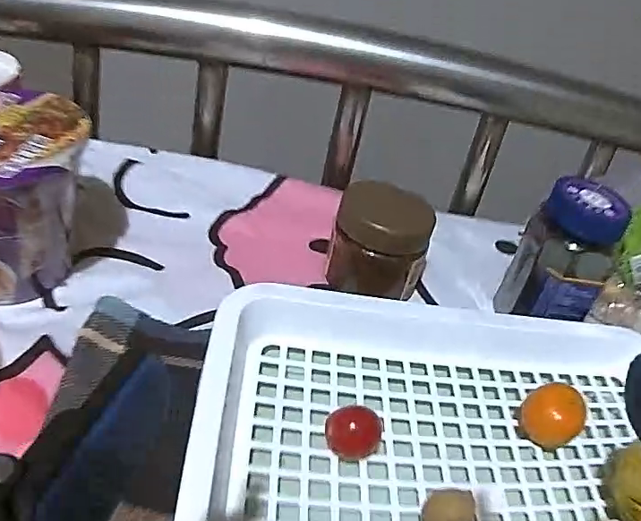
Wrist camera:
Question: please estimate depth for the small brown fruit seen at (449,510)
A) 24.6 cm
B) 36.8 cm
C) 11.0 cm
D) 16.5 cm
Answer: A) 24.6 cm

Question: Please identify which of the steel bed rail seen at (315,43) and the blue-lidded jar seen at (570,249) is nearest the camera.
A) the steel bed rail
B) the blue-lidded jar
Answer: B) the blue-lidded jar

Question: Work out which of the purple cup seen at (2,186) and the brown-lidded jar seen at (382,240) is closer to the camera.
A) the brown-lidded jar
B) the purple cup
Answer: B) the purple cup

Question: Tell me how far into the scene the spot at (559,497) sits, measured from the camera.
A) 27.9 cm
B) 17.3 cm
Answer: A) 27.9 cm

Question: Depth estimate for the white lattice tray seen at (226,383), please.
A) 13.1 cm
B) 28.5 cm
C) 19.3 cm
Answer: B) 28.5 cm

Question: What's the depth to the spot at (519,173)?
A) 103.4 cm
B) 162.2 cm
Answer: B) 162.2 cm

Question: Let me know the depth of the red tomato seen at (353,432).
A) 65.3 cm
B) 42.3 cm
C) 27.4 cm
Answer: C) 27.4 cm

